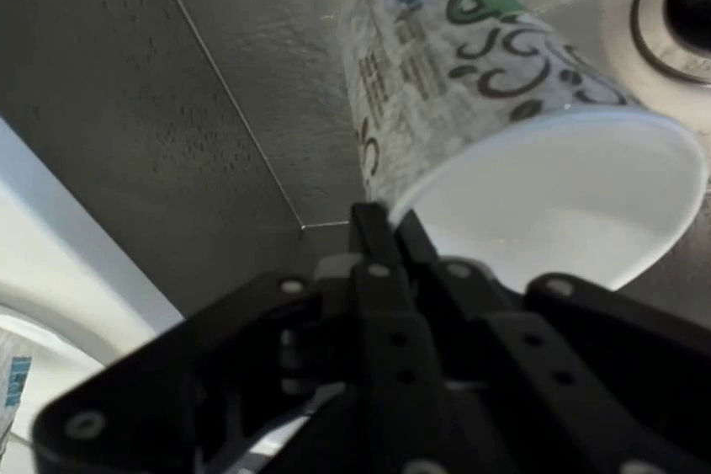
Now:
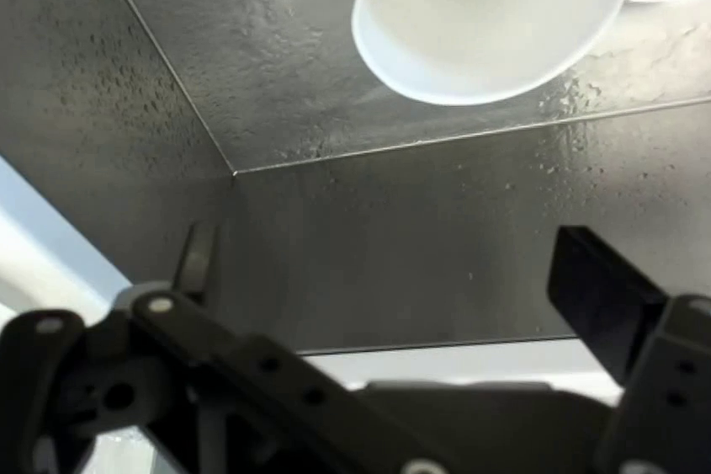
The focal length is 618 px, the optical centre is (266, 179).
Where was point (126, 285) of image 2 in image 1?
hidden
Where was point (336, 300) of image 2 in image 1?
hidden
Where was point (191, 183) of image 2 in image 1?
[262, 238]
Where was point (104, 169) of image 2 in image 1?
[187, 231]
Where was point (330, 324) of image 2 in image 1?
hidden
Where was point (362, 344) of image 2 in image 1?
hidden
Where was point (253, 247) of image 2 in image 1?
hidden
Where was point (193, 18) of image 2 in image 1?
[273, 87]
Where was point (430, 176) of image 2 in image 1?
hidden
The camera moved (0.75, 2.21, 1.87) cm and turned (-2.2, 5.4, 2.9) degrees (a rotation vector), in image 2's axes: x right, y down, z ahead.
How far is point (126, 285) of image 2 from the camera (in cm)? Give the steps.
In image 1: hidden, so can't triangulate
Depth by eye ≈ 28.9 cm
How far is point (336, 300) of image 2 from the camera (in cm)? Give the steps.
In image 1: hidden, so can't triangulate
Depth by eye ≈ 36.9 cm
